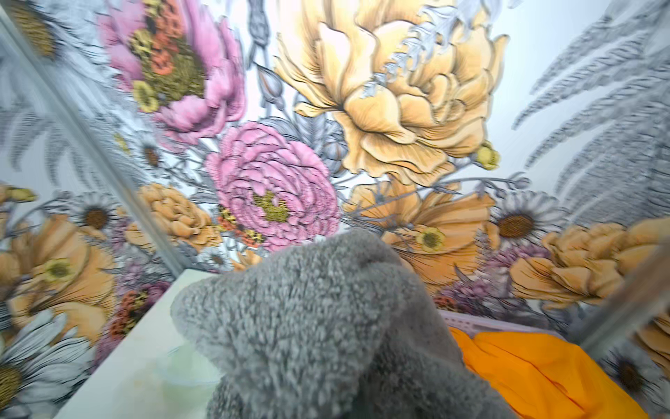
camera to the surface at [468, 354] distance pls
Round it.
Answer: Approximately 0.52 metres.
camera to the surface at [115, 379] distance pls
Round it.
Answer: Approximately 0.62 metres.
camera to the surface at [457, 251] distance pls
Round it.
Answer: Approximately 0.50 metres.
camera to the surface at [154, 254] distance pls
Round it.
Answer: Approximately 0.82 metres.
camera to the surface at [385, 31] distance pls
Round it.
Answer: Approximately 0.32 metres.
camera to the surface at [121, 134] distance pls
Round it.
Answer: Approximately 0.59 metres.
